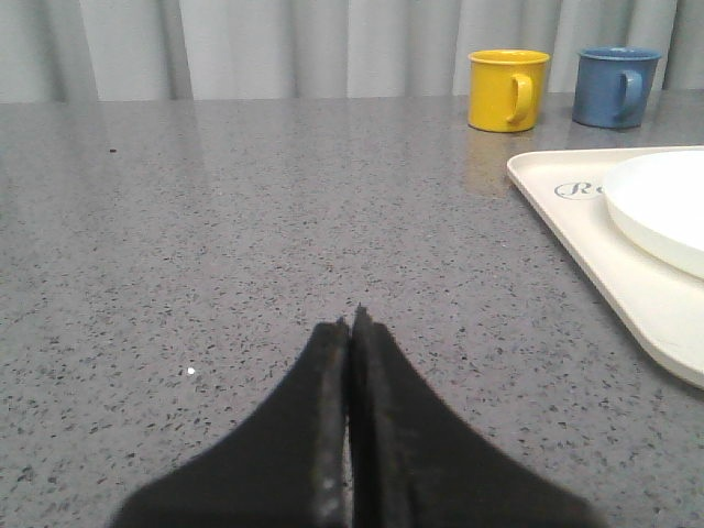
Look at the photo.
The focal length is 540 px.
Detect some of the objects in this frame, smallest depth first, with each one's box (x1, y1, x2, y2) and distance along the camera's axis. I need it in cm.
beige tray: [507, 146, 704, 388]; 25.9 cm
white plate: [602, 151, 704, 278]; 37.0 cm
yellow mug: [468, 50, 550, 132]; 51.7 cm
blue mug: [572, 47, 661, 129]; 52.4 cm

